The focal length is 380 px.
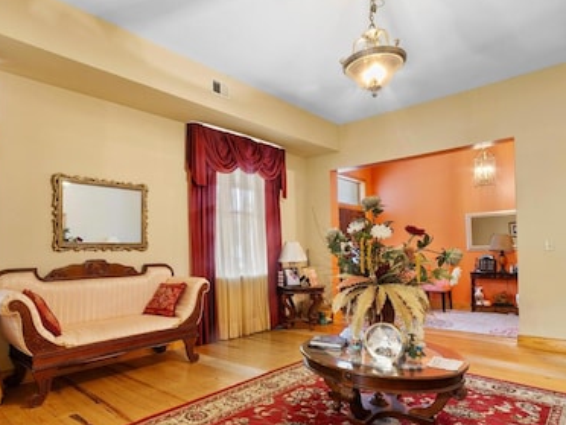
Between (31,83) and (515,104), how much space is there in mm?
5153

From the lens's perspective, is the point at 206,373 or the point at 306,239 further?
the point at 306,239

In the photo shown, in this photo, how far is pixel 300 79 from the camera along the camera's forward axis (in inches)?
181

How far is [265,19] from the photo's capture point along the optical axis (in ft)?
11.1

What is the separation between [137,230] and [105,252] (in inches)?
16.5

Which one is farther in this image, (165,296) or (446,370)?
(165,296)

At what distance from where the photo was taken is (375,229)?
95.4 inches

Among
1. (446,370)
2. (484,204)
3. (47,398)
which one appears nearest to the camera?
(446,370)

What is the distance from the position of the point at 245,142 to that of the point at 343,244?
3029 millimetres

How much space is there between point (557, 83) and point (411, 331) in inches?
148

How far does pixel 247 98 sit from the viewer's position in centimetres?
465

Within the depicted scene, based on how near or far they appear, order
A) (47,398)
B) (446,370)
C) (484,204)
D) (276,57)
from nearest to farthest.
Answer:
(446,370) < (47,398) < (276,57) < (484,204)

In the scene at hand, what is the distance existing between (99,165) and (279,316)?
328cm

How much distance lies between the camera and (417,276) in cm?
248

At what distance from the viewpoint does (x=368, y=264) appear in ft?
8.01

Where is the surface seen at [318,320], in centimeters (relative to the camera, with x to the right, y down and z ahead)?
(47, 159, 562)

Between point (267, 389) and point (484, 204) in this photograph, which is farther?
point (484, 204)

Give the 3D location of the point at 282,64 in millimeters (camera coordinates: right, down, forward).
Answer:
(-52, -1565, 4192)

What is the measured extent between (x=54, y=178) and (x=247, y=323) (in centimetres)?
297

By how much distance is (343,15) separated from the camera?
343 centimetres

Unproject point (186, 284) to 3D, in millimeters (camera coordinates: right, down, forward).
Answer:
(-1038, 756, 3861)

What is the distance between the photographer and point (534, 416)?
269 cm

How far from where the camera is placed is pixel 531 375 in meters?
3.58
